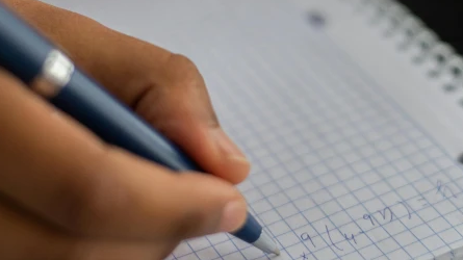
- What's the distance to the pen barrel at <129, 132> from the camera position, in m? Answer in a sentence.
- The camera is 0.264 meters from the pen barrel at <129, 132>.
